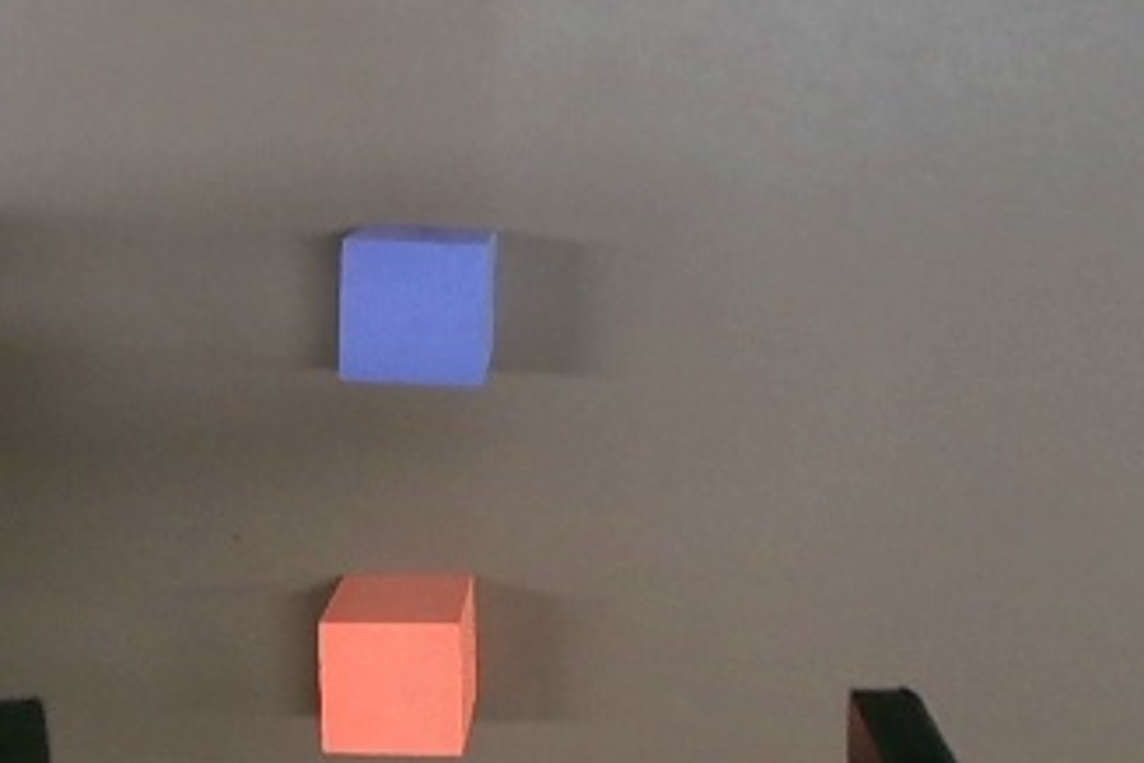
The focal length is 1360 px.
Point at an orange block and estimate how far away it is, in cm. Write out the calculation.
Pixel: (397, 663)
Opposite edges: (398, 572), (398, 757)
Apparent span = 757 - 572 = 185 px
Real span ≈ 8.1 cm
Depth = focal length × real span / apparent span = 1360 × 8.1 / 185 = 59.5 cm
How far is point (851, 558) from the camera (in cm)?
62.7
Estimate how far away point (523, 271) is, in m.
0.619
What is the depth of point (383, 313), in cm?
56.1
